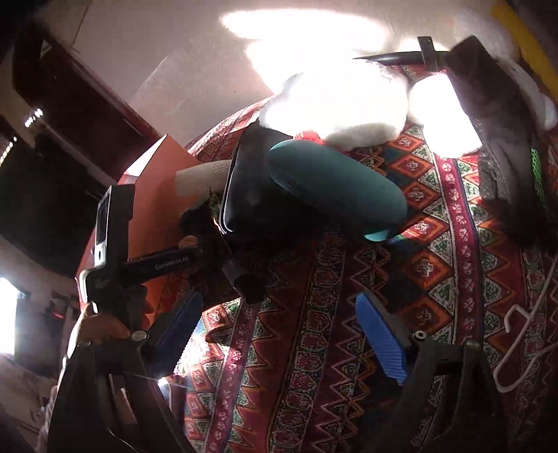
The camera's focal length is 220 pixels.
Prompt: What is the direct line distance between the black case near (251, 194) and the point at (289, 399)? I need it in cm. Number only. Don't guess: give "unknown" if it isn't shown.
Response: 20.2

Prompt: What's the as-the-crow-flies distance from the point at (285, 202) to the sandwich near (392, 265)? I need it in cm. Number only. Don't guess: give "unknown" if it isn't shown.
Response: unknown

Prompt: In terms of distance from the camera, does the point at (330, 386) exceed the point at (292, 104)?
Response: No

